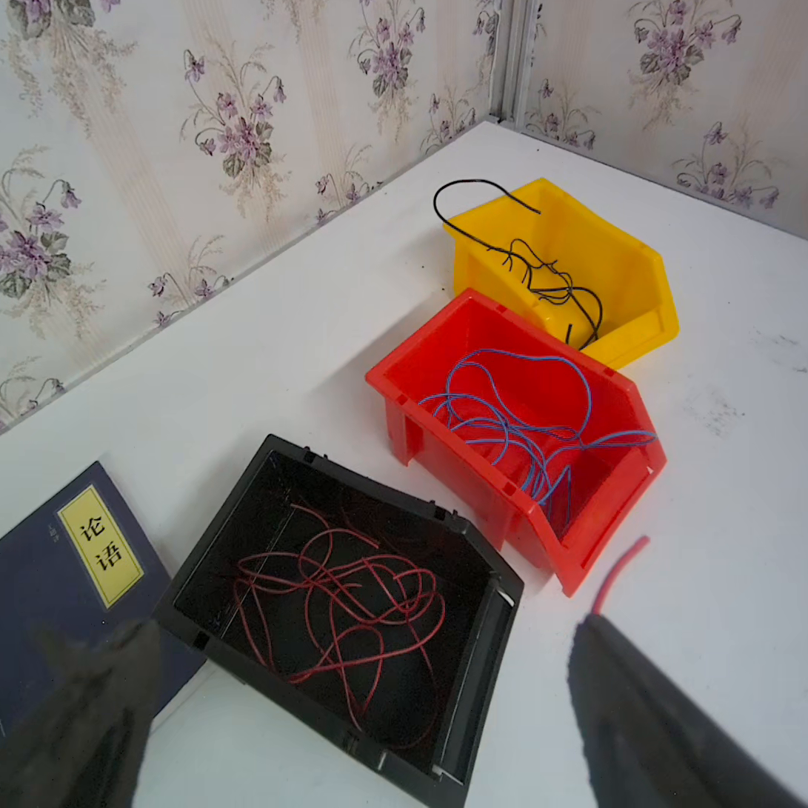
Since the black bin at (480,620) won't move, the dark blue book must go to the right in the image to meet it.
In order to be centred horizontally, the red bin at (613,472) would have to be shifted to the left.
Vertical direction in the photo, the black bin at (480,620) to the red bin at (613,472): up.
